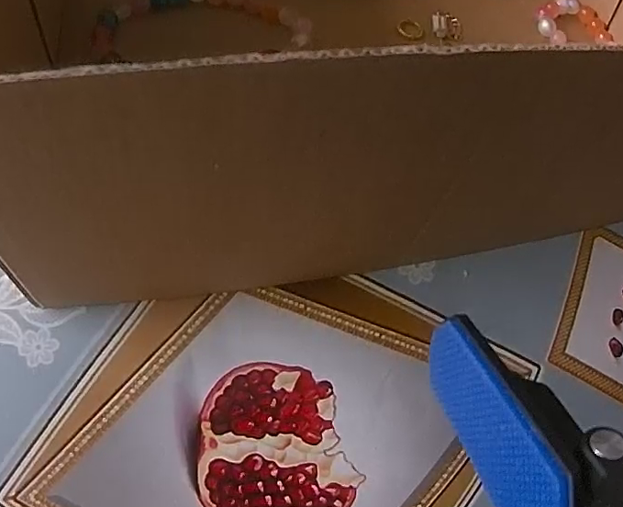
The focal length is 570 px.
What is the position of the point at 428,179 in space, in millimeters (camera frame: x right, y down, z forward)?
(28, -17, 134)

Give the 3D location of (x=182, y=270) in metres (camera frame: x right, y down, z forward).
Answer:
(-0.036, 0.005, 0.158)

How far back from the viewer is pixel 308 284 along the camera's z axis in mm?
188

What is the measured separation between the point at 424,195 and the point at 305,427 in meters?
0.08

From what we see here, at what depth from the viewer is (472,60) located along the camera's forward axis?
0.09 m

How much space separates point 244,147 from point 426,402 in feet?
0.37

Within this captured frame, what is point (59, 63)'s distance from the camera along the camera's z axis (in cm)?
21.3

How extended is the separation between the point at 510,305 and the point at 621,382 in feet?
0.19

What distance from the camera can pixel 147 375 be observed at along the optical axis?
169mm

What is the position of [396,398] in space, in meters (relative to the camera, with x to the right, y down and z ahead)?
(0.028, 0.047, 0.178)

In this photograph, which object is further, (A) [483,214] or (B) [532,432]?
(A) [483,214]

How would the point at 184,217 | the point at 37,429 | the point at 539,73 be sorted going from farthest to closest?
the point at 37,429, the point at 184,217, the point at 539,73

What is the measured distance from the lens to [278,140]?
0.351 ft

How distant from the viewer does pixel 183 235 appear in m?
0.14

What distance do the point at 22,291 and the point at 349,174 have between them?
0.347 ft

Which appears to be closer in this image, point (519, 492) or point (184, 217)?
point (519, 492)

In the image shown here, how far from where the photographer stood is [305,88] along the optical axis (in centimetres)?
9.3

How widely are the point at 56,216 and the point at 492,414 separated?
10.0 cm

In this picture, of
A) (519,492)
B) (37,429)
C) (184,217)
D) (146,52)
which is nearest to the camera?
(519,492)

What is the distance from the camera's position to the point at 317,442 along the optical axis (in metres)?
0.17

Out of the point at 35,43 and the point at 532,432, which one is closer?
the point at 532,432

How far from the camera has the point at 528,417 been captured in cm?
8.4

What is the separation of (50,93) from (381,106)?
5.9 cm
